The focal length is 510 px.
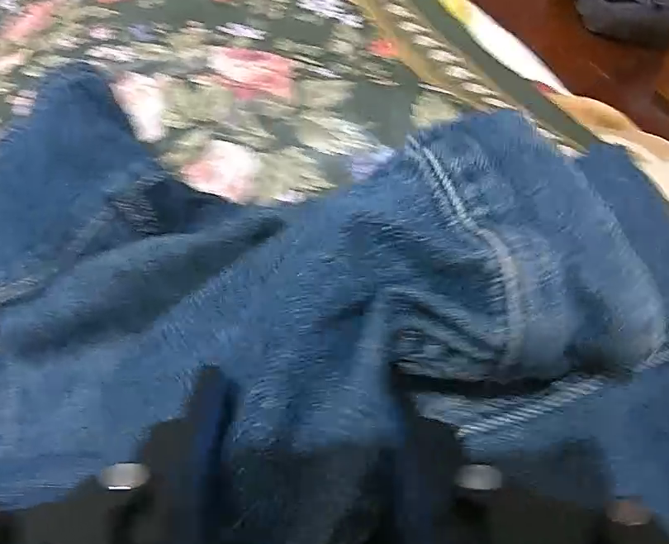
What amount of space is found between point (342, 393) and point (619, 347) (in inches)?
2.74

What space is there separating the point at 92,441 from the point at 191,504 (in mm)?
116

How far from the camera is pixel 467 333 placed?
0.371 feet

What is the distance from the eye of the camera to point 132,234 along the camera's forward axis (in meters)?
0.19

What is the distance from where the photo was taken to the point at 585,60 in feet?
3.85

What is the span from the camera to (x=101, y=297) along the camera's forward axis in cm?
17.9

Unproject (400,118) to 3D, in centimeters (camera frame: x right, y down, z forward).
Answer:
(3.3, -7.4, 23.8)

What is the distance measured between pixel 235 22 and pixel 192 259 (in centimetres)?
20.7

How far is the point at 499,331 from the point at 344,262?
0.133 ft

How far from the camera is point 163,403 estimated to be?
0.509 ft

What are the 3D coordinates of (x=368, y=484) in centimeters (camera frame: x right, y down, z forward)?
(0.8, 4.4, 9.9)

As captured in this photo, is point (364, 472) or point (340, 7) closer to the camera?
point (364, 472)

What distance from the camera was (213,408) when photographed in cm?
9.9

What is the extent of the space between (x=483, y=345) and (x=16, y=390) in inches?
7.48

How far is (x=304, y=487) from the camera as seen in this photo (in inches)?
3.98

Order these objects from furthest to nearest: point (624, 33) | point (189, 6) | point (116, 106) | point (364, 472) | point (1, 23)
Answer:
point (624, 33)
point (1, 23)
point (189, 6)
point (116, 106)
point (364, 472)

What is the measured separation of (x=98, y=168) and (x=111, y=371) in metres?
0.09

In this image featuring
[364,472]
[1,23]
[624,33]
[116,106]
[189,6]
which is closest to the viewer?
[364,472]

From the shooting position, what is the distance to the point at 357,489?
99mm

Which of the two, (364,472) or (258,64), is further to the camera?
(258,64)

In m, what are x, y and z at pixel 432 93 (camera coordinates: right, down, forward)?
(0.051, -0.090, 0.245)

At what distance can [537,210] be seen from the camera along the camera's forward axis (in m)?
0.12

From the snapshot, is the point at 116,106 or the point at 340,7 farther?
the point at 340,7
